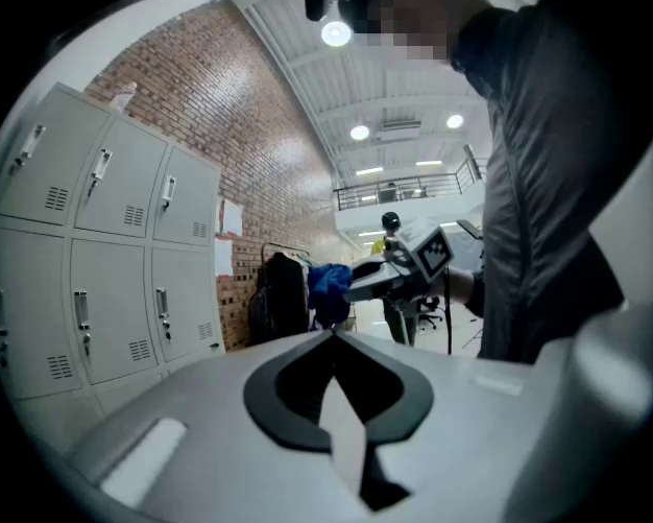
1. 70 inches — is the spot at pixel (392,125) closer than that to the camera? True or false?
false
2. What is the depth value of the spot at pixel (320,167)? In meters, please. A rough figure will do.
Looks like 3.80 meters.
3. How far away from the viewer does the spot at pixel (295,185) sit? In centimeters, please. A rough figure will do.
The spot at pixel (295,185) sits about 246 centimeters away.
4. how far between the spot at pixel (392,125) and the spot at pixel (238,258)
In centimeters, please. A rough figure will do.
About 516 centimeters apart.
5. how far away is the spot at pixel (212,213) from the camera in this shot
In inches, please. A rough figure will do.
26 inches from the camera.
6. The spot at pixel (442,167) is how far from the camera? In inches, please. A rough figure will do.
Close to 161 inches.
